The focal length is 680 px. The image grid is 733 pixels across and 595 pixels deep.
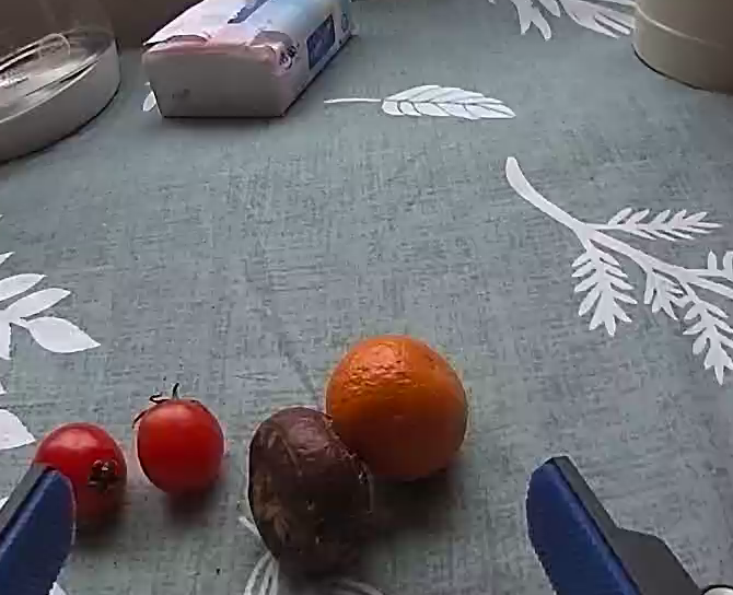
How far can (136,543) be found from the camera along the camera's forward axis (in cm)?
18.1

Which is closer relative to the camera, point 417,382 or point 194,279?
point 417,382

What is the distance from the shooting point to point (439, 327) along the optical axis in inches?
9.08

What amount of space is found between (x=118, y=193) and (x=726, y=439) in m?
0.296

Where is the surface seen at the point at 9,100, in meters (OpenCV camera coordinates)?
(-0.245, -0.137, 0.404)

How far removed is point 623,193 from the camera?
0.267 m

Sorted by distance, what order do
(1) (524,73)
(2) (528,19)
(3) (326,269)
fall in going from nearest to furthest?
(3) (326,269) < (1) (524,73) < (2) (528,19)

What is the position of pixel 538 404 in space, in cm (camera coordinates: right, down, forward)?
(5.2, 3.2, 19.8)

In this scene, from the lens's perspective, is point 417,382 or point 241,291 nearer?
point 417,382

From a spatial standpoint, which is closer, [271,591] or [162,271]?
[271,591]

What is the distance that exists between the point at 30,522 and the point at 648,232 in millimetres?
233

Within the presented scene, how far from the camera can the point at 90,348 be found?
0.816 ft

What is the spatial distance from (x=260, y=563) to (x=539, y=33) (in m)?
0.377

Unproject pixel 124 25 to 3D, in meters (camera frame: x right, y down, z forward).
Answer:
(-0.231, -0.265, 0.587)

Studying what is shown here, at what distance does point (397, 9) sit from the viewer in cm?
48.2

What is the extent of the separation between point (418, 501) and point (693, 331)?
109 millimetres

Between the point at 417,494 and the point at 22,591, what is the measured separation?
120 mm

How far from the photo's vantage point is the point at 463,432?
18.0 cm

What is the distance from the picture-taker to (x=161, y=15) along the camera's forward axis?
583 mm

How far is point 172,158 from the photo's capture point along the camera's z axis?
0.347m

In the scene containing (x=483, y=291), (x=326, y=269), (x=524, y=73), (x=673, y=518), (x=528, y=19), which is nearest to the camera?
(x=673, y=518)

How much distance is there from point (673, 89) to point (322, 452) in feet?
0.966

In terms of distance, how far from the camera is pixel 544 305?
0.756 ft
